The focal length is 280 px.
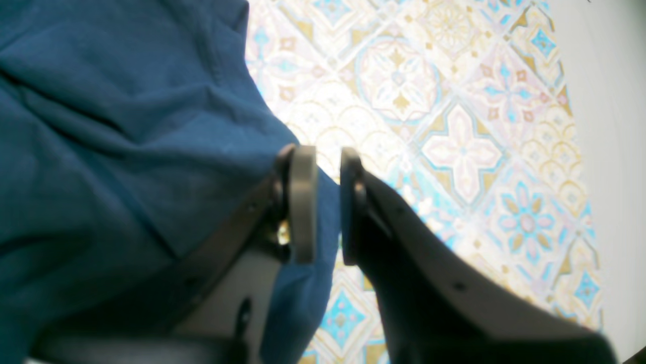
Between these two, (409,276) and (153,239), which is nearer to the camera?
(409,276)

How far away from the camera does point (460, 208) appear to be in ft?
0.792

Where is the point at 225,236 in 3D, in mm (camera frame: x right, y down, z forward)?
(-26, 14, 72)

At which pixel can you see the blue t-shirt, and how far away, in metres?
(100, 126), 0.164 metres

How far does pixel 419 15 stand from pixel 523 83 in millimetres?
133

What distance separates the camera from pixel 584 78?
32.1 centimetres

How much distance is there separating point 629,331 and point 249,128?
40.5 centimetres

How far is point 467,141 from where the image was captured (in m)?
0.258

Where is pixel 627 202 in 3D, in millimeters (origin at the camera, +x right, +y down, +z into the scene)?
(335, 23, 299)

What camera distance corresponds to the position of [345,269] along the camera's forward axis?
207 mm

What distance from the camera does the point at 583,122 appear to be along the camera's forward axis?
30.4 centimetres

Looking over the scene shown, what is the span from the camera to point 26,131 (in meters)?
0.155

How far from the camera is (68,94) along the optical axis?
159 mm

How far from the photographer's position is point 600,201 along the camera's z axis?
0.944 ft

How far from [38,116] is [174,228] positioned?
0.101 metres

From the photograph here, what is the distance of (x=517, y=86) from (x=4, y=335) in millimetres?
443

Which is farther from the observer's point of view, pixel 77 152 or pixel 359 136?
pixel 359 136

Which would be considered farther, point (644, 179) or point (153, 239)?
point (644, 179)
